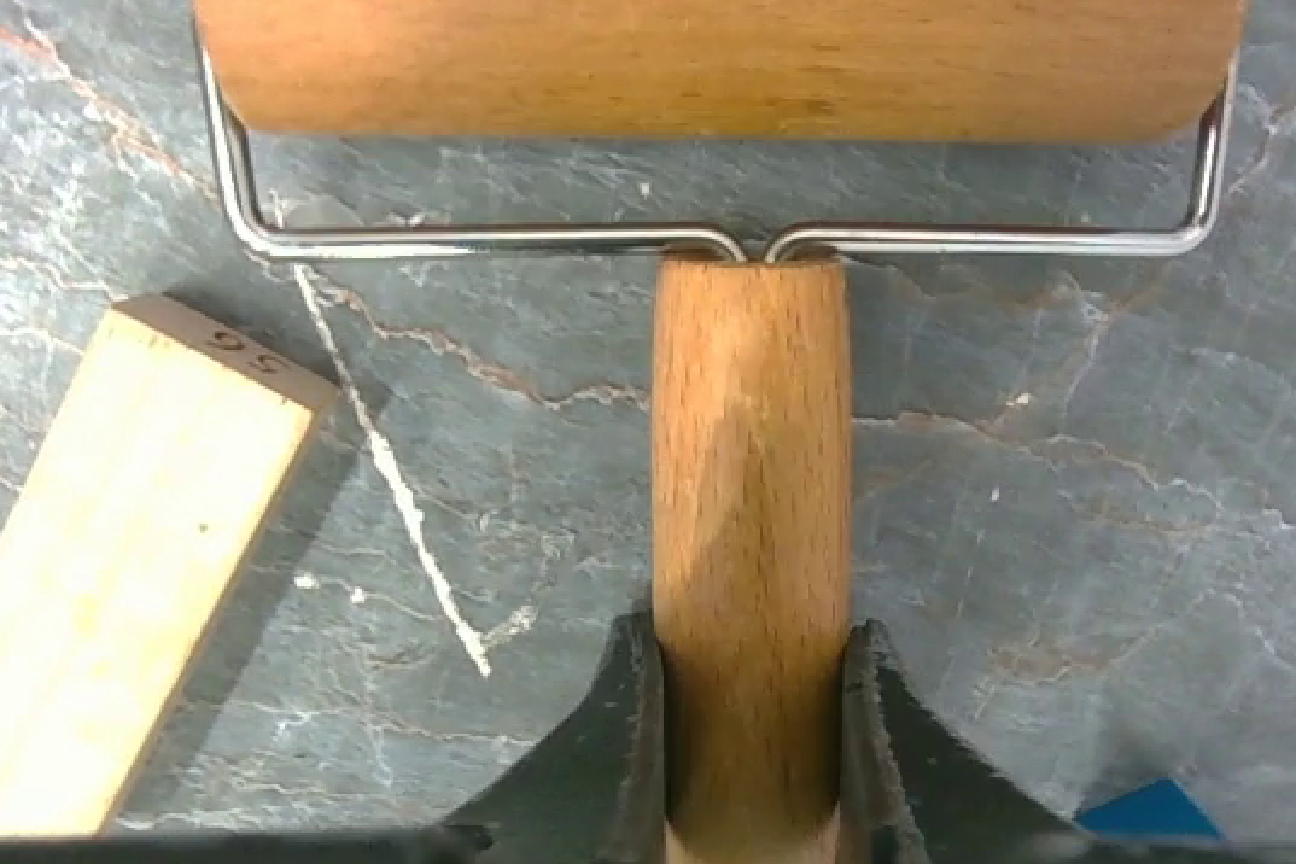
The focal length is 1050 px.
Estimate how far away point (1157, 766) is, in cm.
17.8
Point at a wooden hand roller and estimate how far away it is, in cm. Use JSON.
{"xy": [657, 39], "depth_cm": 9.8}
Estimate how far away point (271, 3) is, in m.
0.096
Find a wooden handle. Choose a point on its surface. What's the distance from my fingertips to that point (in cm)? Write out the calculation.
Where the fingertips would meet: at (765, 642), depth ≈ 15.0 cm
Wooden handle: at (749, 317), depth ≈ 11.3 cm
Ahead = object depth - fingertip depth = 11.3 - 15.0 = -3.7 cm
Right of the fingertips ≈ -0.1 cm
Down from the fingertips ≈ -3.9 cm
Straight-line distance = sqrt(ahead^2 + right^2 + down^2) = sqrt((-3.7)^2 + (-0.1)^2 + (-3.9)^2) = 5.4 cm
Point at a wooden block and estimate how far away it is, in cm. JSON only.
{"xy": [189, 411], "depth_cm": 12.0}
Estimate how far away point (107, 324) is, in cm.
11.6
